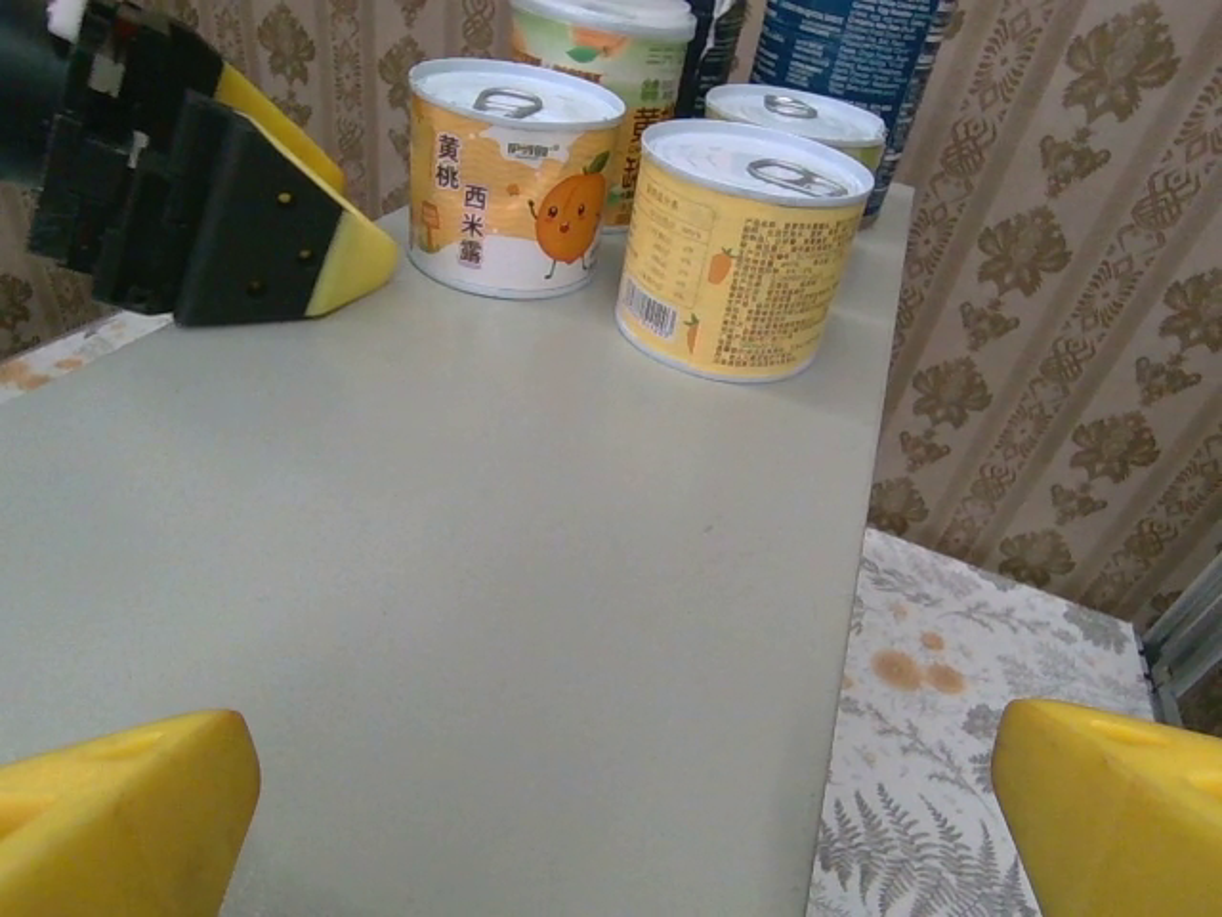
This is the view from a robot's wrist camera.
Which way along the image's horizontal axis does the tin at [510, 138] need to go to meet the yellow can at [749, 211]? Pick left or right.
(a) left
(b) right
(b) right
if the fingers only open to 2 inches, is the tin at [510, 138] too wide for them?
(a) Yes
(b) No
(a) Yes
Is the yellow can at [749, 211] less broad than 7 inches?
(a) No
(b) Yes
(b) Yes
